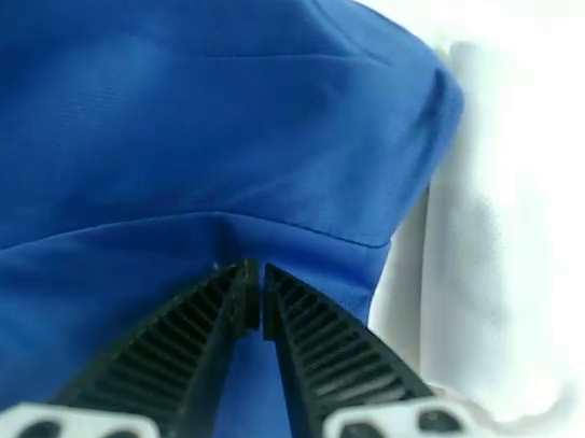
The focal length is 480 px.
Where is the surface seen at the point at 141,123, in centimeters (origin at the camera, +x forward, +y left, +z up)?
(13.4, 4.2, 2.7)

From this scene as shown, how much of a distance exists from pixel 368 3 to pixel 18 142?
0.362 feet

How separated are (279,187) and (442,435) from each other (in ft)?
0.262

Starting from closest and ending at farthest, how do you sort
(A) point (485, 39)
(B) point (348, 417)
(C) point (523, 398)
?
(B) point (348, 417) < (C) point (523, 398) < (A) point (485, 39)

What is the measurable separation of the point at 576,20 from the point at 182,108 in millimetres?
142

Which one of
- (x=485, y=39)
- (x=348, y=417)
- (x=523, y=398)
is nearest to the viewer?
(x=348, y=417)

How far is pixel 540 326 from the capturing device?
5.09 inches

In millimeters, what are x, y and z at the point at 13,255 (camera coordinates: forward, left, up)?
(129, 74, -10)

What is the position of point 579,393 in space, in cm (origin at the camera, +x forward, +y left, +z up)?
(12.8, -7.4, -4.5)

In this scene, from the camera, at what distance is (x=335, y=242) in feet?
0.454

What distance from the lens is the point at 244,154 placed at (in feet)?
0.451

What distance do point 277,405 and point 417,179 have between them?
2.96 inches

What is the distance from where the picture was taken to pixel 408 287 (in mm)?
152

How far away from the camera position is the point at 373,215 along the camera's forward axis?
14.0 cm

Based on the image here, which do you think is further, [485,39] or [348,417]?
[485,39]

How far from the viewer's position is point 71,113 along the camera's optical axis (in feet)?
0.423

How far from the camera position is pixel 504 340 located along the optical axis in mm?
128

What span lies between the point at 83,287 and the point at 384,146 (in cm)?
9.2

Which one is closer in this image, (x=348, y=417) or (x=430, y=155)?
(x=348, y=417)

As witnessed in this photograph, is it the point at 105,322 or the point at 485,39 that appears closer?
the point at 105,322

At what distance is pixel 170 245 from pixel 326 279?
45mm

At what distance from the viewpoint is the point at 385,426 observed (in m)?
0.075

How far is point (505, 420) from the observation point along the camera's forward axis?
4.99 inches
